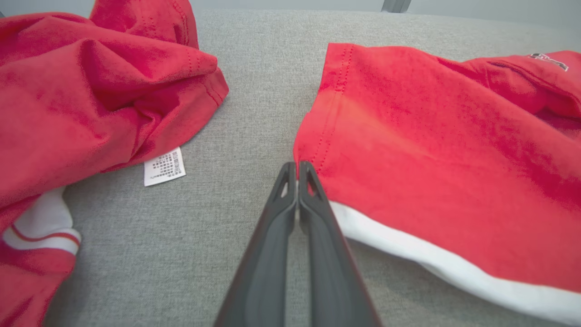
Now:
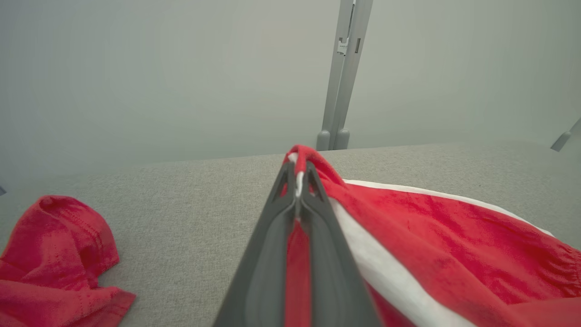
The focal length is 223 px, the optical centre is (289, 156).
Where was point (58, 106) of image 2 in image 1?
out of view
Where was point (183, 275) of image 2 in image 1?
[271, 84]
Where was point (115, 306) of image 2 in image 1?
[213, 88]
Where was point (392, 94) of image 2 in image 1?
out of view
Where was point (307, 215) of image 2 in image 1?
on the gripper
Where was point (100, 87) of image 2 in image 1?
out of view
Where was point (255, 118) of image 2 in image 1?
out of view
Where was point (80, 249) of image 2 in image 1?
[172, 22]
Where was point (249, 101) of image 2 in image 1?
out of view
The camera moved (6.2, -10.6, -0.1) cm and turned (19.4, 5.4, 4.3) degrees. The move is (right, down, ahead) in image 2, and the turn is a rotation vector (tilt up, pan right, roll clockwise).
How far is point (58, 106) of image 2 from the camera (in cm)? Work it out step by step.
In image 1: out of view, so can't triangulate
Depth ≈ 50.4 cm
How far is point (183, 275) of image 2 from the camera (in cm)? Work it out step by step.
In image 1: (271, 84)
Lens distortion: small
Corrected for the turn = (271, 84) rotated by (-19.4, -5.4, -4.3) degrees = (248, 164)
Parallax in y = 164 - 275 = -111 px
Pixels from centre = 164 - 156 = 8 px
Depth = (focal length · move down - pixels from centre · move ahead) / parallax = (223 · (-10.6) - 8 · (-0.1)) / (-111) = (-2363.8 - (-0.8)) / (-111) = -2363 / (-111) = 21.3 cm
